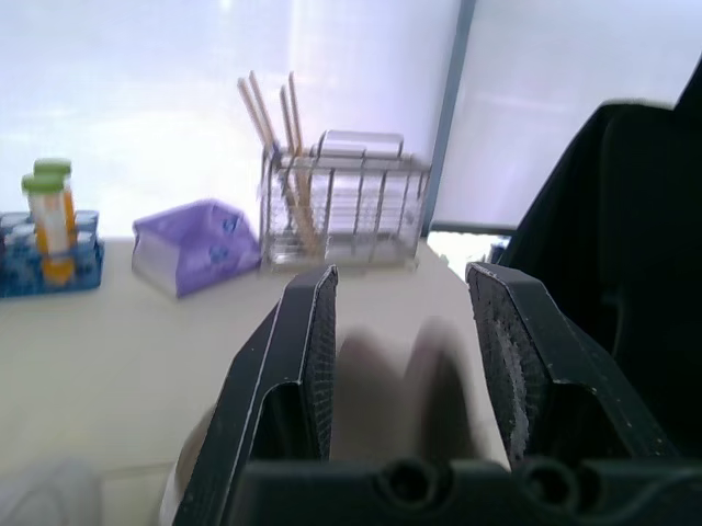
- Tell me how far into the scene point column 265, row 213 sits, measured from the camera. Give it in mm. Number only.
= 531
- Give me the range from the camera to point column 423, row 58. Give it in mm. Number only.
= 795
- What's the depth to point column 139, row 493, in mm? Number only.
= 243
